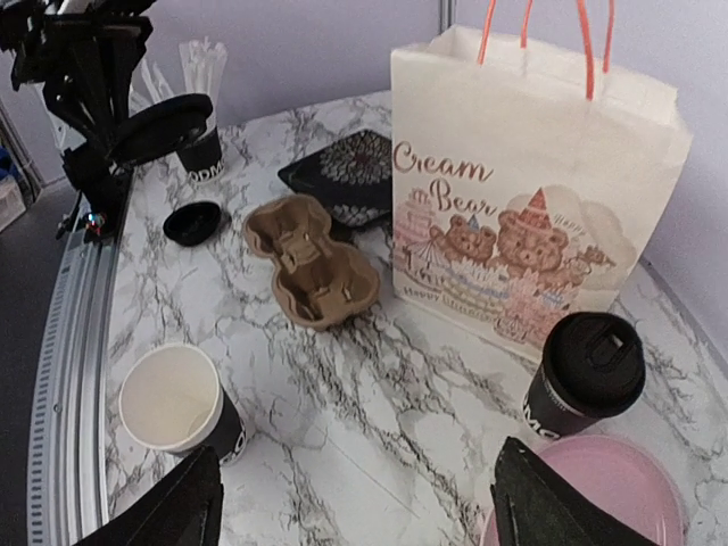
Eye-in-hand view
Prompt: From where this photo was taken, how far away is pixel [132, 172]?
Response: Approx. 68.8 cm

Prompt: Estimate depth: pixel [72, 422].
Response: Approx. 35.2 cm

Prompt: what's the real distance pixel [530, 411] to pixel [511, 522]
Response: Approx. 26.1 cm

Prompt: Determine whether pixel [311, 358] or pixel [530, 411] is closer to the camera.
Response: Pixel [530, 411]

